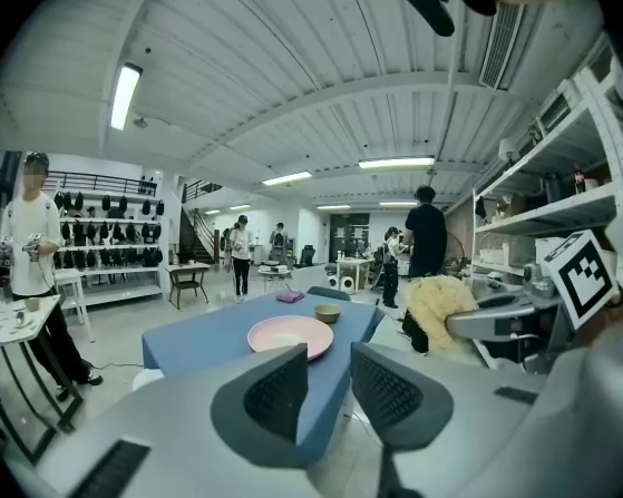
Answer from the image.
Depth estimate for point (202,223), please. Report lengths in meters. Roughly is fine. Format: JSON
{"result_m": 4.8}

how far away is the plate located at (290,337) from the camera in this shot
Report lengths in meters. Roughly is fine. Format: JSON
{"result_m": 0.5}

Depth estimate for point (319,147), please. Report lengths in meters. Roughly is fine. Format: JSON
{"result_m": 2.7}

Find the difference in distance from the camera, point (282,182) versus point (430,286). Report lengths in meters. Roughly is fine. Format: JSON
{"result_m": 3.5}

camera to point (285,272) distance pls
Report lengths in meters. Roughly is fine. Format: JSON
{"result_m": 2.4}

